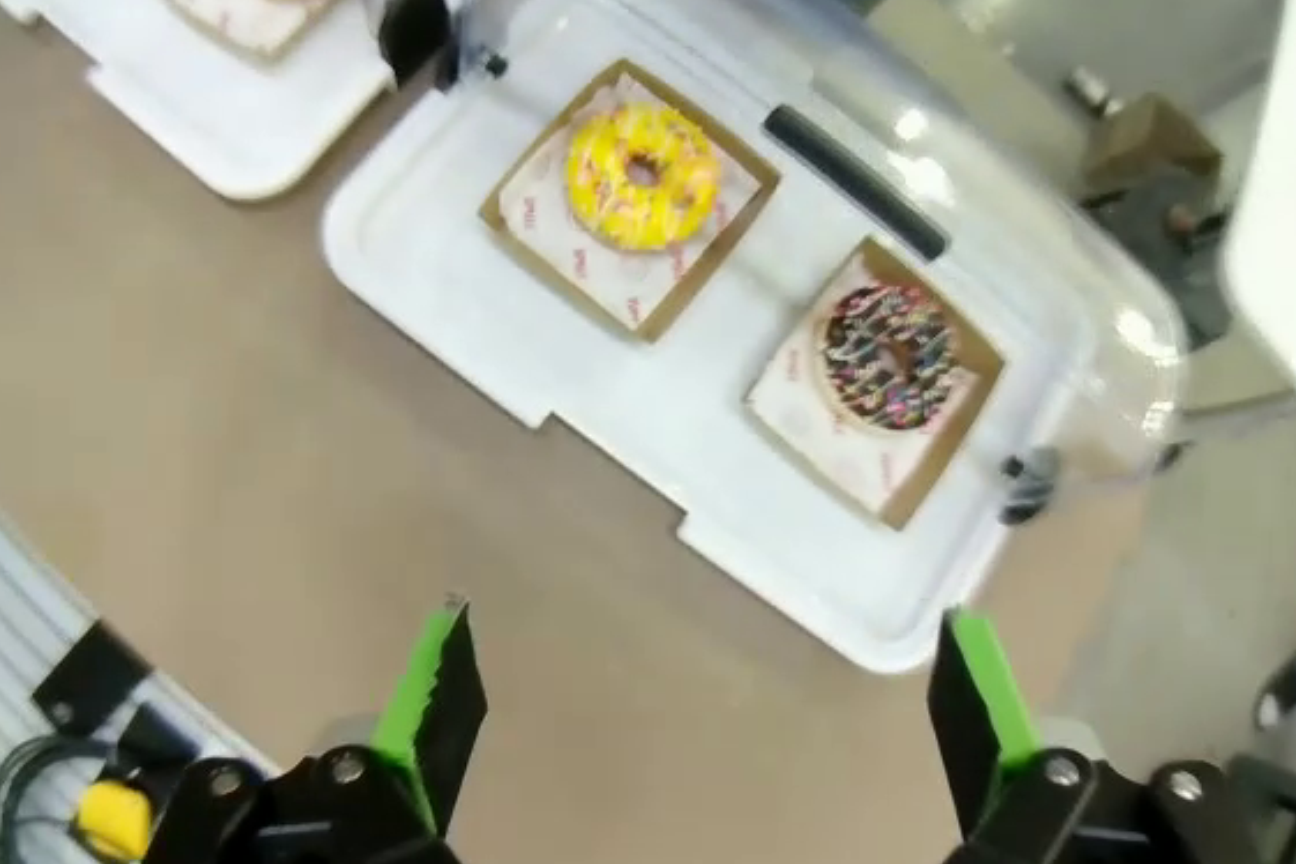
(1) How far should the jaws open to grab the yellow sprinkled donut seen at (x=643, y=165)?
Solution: 9.2 centimeters
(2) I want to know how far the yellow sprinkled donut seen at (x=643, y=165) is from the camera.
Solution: 50.1 centimeters
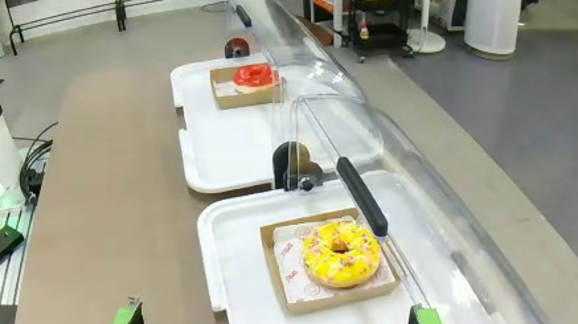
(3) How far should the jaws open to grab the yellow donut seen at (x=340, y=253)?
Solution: 9.1 centimeters
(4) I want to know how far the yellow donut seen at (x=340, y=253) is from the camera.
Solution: 56.4 centimeters
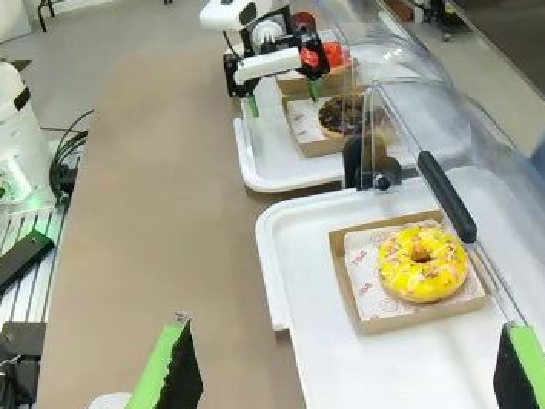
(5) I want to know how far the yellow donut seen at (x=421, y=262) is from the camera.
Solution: 56.4 centimeters
